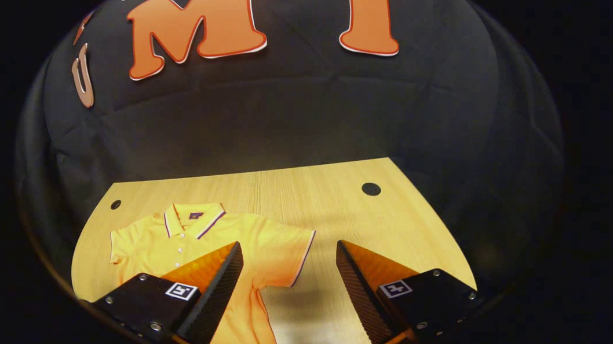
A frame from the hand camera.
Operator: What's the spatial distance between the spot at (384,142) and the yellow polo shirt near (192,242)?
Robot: Around 616 millimetres
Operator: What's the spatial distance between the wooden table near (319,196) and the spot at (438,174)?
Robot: Around 535 millimetres
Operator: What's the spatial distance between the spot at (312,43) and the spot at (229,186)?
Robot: Around 472 millimetres
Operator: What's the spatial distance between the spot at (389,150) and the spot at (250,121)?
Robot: Around 452 millimetres
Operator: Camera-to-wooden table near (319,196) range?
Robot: Around 467 millimetres
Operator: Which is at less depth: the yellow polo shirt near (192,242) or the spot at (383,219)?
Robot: The yellow polo shirt near (192,242)
